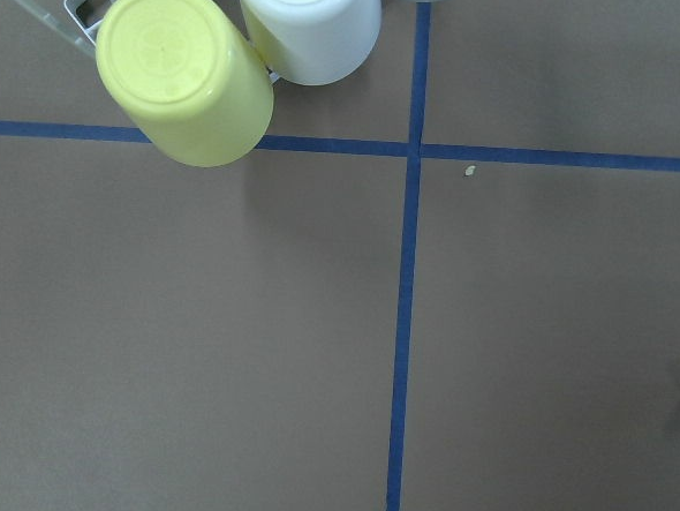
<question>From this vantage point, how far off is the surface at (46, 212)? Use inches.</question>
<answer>about 14.8 inches</answer>
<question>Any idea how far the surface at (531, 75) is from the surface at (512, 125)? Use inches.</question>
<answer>about 1.4 inches</answer>
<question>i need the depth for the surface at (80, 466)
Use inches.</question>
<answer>about 15.1 inches</answer>
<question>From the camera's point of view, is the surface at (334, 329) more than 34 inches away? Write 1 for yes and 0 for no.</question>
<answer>0</answer>
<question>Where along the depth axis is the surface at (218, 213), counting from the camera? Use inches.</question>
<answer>about 14.9 inches</answer>
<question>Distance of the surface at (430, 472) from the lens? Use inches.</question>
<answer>about 15.1 inches</answer>
